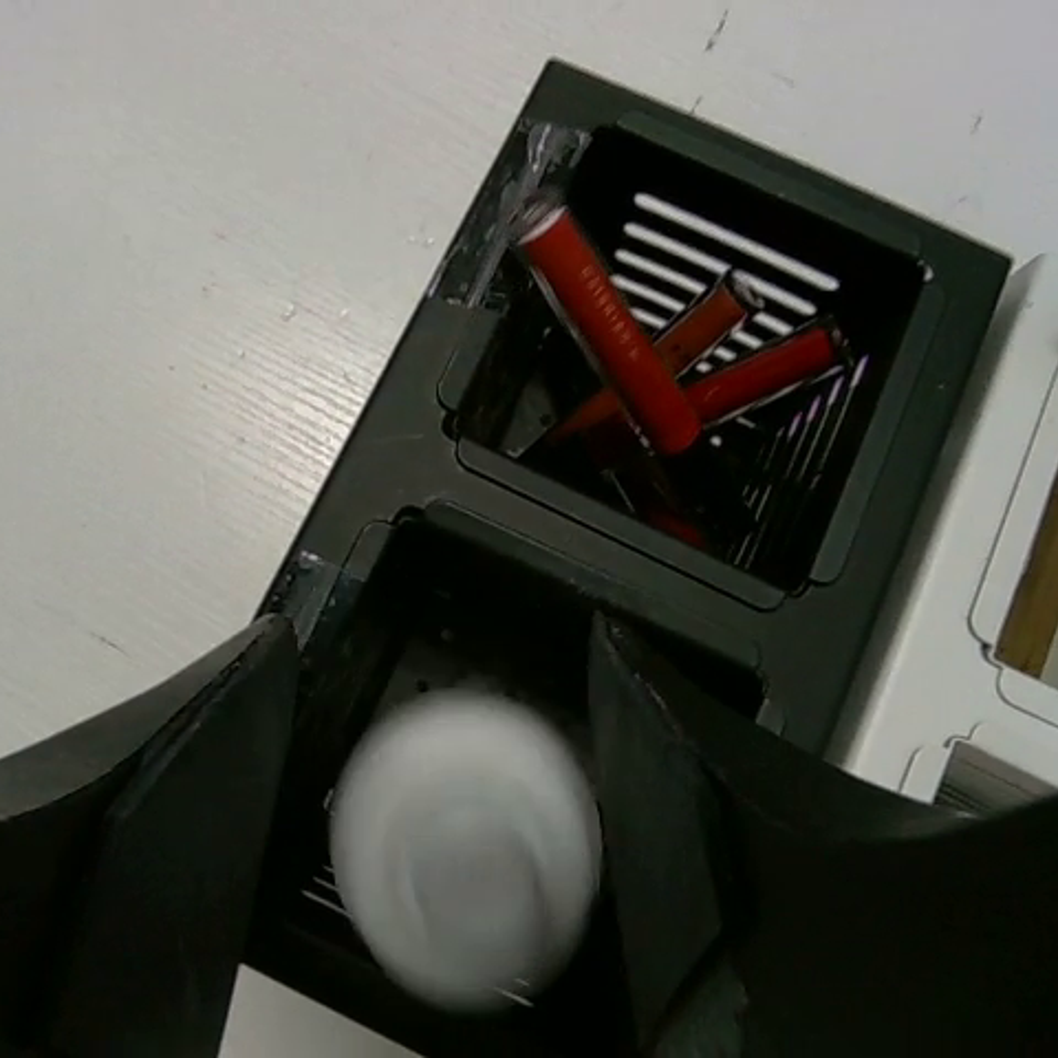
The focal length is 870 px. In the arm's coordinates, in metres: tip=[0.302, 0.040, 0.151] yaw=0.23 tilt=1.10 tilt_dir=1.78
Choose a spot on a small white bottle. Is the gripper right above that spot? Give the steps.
Small white bottle: pixel (463, 821)
Where the gripper would land: (442, 674)
Gap right in the picture ≈ 0.004 m
Gap up in the picture ≈ -0.030 m
Picture right, in the arm's axes = (cos(yaw), sin(yaw)) = (cos(0.23), sin(0.23)) = (0.974, 0.228)
Picture up, in the arm's axes = (-sin(yaw), cos(yaw)) = (-0.228, 0.974)
Move = gap right · picture right + gap up · picture up = 0.004 · (0.974, 0.228) + (-0.030) · (-0.228, 0.974) = (0.011, -0.028) m
Target = tip + move = (0.302, 0.040) + (0.011, -0.028) = (0.313, 0.012) m
Distance to move = √(0.011² + (-0.028)²) = 0.030 m
Lined up (within 0.02 m)? 0.030 ≥ 0.02, so no
